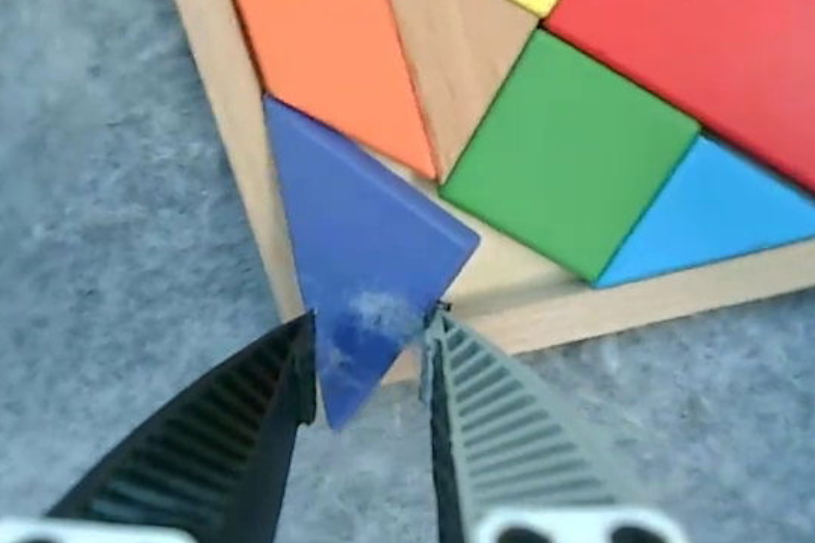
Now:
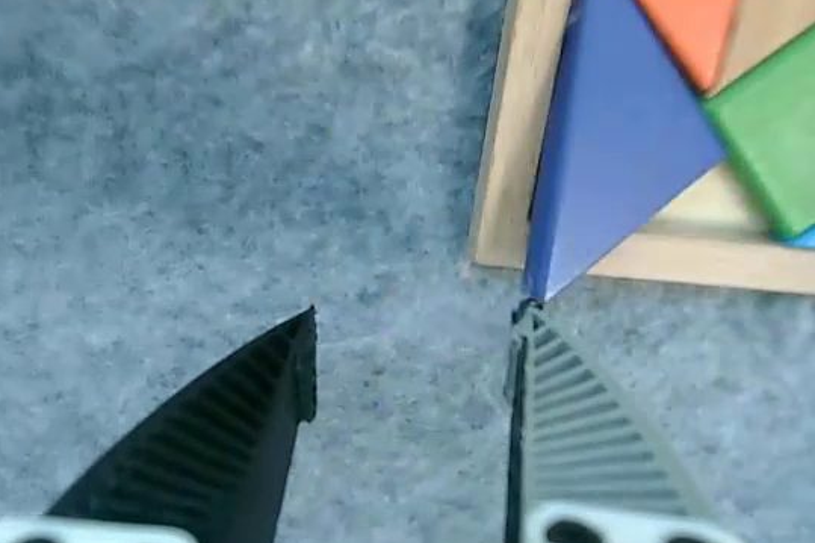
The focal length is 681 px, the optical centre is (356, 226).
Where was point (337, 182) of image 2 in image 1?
[123, 336]
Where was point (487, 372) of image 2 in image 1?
[332, 480]
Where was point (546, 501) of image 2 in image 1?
on the gripper
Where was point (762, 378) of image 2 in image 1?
[607, 425]
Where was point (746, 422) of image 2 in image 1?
hidden
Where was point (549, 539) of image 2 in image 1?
on the gripper
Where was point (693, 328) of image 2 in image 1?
hidden
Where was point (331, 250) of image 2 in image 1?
[140, 399]
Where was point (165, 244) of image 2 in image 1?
out of view
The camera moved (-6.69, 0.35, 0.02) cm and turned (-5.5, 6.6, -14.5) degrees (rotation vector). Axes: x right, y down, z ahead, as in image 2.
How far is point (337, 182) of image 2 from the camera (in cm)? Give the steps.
In image 1: (123, 336)
Lens distortion: small
Without the rotation = (123, 336) rotated by (5.5, -6.6, 14.5) degrees = (21, 200)
Disparity in x = 21 − 337 = -316 px
Pixels from centre = 21 − 356 = -335 px
Depth = (focal length × move right − pixels from centre × move ahead) / disparity = (681 × (-6.69) − (-335) × 0.02) / (-316) = (-4555.89 − (-6.7)) / (-316) = -4549.19 / (-316) = 14.4 cm
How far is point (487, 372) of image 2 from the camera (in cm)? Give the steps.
In image 1: (332, 480)
Lens distortion: small
Without the rotation = (332, 480) rotated by (5.5, -6.6, 14.5) degrees = (201, 388)
Disparity in x = 201 − 487 = -286 px
Pixels from centre = 201 − 356 = -155 px
Depth = (focal length × move right − pixels from centre × move ahead) / disparity = (681 × (-6.69) − (-155) × 0.02) / (-286) = (-4555.89 − (-3.1)) / (-286) = -4552.79 / (-286) = 15.9 cm
